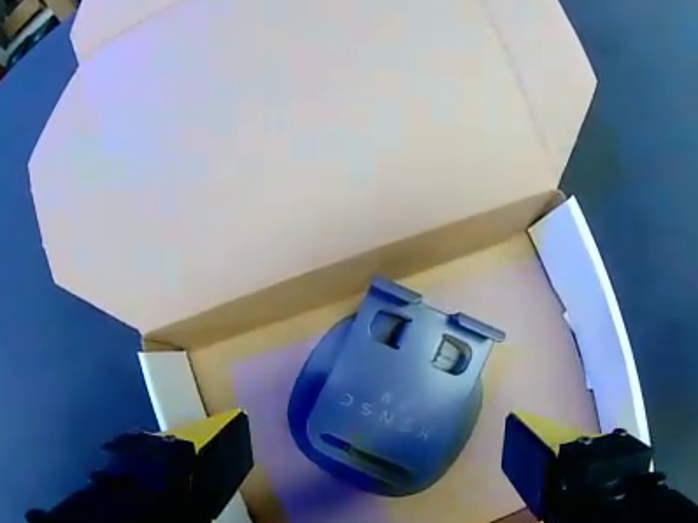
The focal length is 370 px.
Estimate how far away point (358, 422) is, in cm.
13.8
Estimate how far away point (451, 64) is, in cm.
12.0
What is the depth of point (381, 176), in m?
0.126
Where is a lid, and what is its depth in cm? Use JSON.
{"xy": [307, 118], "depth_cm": 12.0}
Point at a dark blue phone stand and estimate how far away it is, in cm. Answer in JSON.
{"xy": [386, 401], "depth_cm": 14.0}
